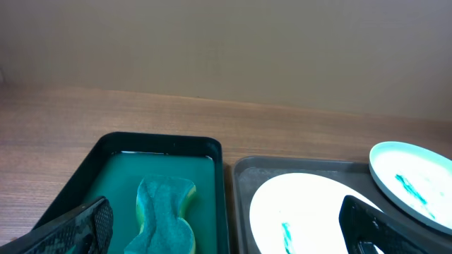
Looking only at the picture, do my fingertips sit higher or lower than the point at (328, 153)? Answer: lower
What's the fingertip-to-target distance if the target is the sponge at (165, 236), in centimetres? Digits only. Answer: 16.2
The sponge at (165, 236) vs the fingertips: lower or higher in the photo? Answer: lower
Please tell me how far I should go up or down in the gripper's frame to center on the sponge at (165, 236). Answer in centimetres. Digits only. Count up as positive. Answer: -12.4
